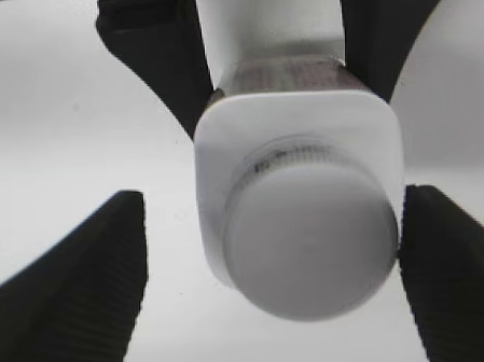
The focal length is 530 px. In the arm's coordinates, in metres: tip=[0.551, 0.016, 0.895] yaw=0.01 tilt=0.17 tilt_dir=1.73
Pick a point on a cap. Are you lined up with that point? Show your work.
Cap: pixel (309, 254)
Going straight down, the gripper lands at: (275, 229)
Gap right in the image ≈ 0.007 m
Gap up in the image ≈ 0.000 m
Image right, in the arm's axes = (cos(yaw), sin(yaw)) = (cos(0.01), sin(0.01)) = (1.000, 0.010)
Image up, in the arm's axes = (-sin(yaw), cos(yaw)) = (-0.010, 1.000)
Move = gap right × image right + gap up × image up = 0.007 × (1.000, 0.010) + 0.000 × (-0.010, 1.000) = (0.007, 0.000) m
Goal = tip + move = (0.551, 0.016) + (0.007, 0.000) = (0.558, 0.016) m
Distance to move = √(0.007² + 0.000²) = 0.007 m
Lined up (within 0.02 m)? 0.007 < 0.02, so yes
